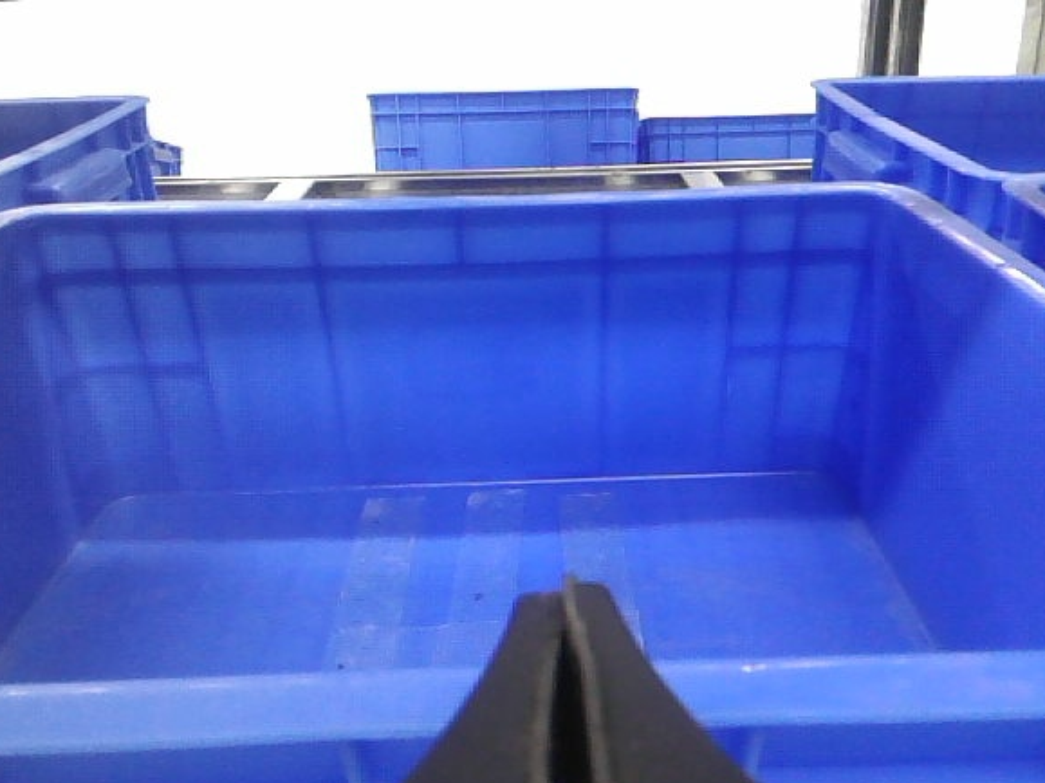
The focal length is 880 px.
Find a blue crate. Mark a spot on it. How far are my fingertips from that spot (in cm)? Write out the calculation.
Where the fingertips would meet: pixel (564, 654), depth ≈ 11.7 cm
Blue crate: pixel (522, 127), depth ≈ 107.9 cm
Forward = object depth - fingertip depth = 107.9 - 11.7 = 96.2 cm
Right of the fingertips ≈ -4.6 cm
Down from the fingertips ≈ -38.2 cm
Distance = sqrt(forward^2 + right^2 + down^2) = sqrt(96.2^2 + (-4.6)^2 + (-38.2)^2) = 103.6 cm
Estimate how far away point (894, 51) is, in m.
1.159
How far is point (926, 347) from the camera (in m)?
0.362
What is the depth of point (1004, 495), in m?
0.307
